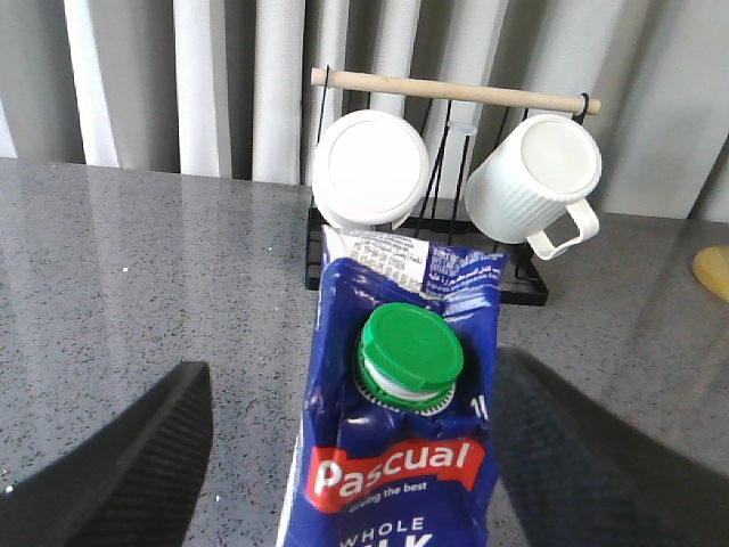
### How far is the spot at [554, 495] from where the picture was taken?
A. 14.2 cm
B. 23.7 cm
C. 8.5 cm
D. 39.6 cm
C

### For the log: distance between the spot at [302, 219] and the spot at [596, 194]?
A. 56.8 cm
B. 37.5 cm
B

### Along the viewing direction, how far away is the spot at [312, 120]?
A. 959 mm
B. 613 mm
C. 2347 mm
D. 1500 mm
B

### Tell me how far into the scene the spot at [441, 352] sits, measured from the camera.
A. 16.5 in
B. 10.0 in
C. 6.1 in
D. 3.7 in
C

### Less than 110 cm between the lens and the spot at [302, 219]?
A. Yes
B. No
A

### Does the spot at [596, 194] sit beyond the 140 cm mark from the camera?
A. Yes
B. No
B

